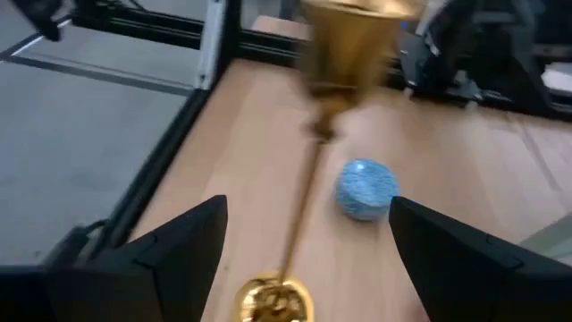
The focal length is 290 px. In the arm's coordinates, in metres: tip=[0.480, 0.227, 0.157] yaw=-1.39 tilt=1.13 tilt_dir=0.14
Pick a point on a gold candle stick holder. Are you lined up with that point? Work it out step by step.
Gold candle stick holder: pixel (354, 25)
Going straight down, the gripper lands at: (313, 210)
Error right in the image ~ -0.001 m
Error up in the image ~ 0.005 m
Image right, in the arm's axes = (cos(yaw), sin(yaw)) = (cos(-1.39), sin(-1.39)) = (0.180, -0.984)
Image up, in the arm's axes = (-sin(yaw), cos(yaw)) = (0.984, 0.180)
Move = error right * image right + error up * image up = -0.001 * (0.180, -0.984) + 0.005 * (0.984, 0.180) = (0.005, 0.002) m
Target = tip + move = (0.480, 0.227) + (0.005, 0.002) = (0.485, 0.229) m
Distance to move = sqrt(0.005**2 + 0.002**2) = 0.005 m
Lined up (within 0.02 m)? 0.005 < 0.02, so yes
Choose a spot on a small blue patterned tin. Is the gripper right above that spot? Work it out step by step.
Small blue patterned tin: pixel (366, 186)
Going straight down, the gripper lands at: (313, 210)
Error right in the image ~ 0.083 m
Error up in the image ~ 0.121 m
Image right, in the arm's axes = (cos(yaw), sin(yaw)) = (cos(-1.39), sin(-1.39)) = (0.180, -0.984)
Image up, in the arm's axes = (-sin(yaw), cos(yaw)) = (0.984, 0.180)
Move = error right * image right + error up * image up = 0.083 * (0.180, -0.984) + 0.121 * (0.984, 0.180) = (0.134, -0.060) m
Target = tip + move = (0.480, 0.227) + (0.134, -0.060) = (0.614, 0.167) m
Distance to move = sqrt(0.134**2 + (-0.060)**2) = 0.147 m
Lined up (within 0.02 m)? 0.147 >= 0.02, so no
